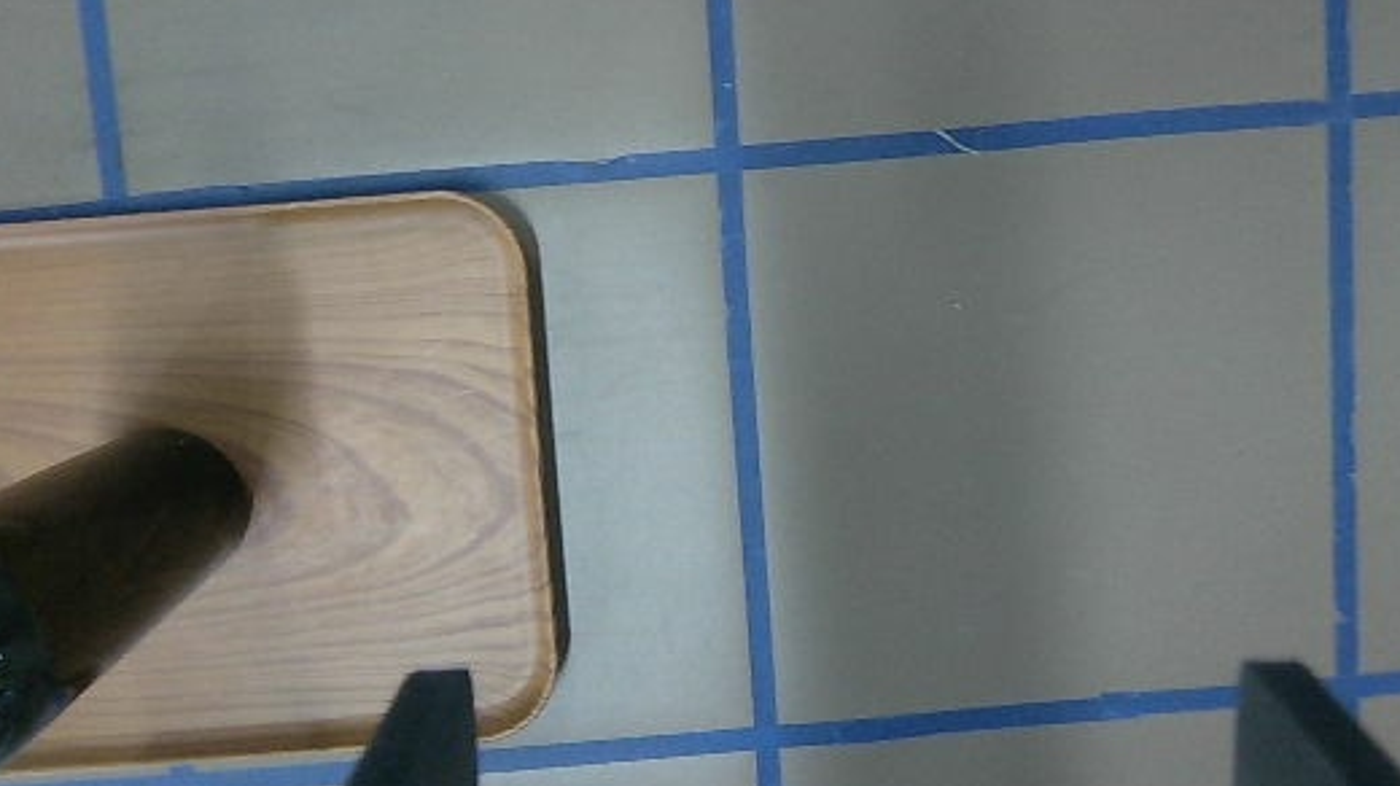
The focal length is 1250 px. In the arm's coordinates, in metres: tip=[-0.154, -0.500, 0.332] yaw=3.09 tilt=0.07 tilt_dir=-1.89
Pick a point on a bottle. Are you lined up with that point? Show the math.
Bottle: pixel (44, 566)
Going straight down, the gripper lands at: (774, 348)
Error right in the picture ≈ -0.214 m
Error up in the picture ≈ -0.040 m
Picture right, in the arm's axes = (cos(yaw), sin(yaw)) = (cos(3.09), sin(3.09)) = (-0.999, 0.052)
Picture up, in the arm's axes = (-sin(yaw), cos(yaw)) = (-0.052, -0.999)
Move = error right × picture right + error up × picture up = -0.214 × (-0.999, 0.052) + (-0.040) × (-0.052, -0.999) = (0.216, 0.029) m
Target = tip + move = (-0.154, -0.500) + (0.216, 0.029) = (0.062, -0.471) m
Distance to move = √(0.216² + 0.029²) = 0.218 m
Lined up (within 0.02 m)? 0.218 ≥ 0.02, so no
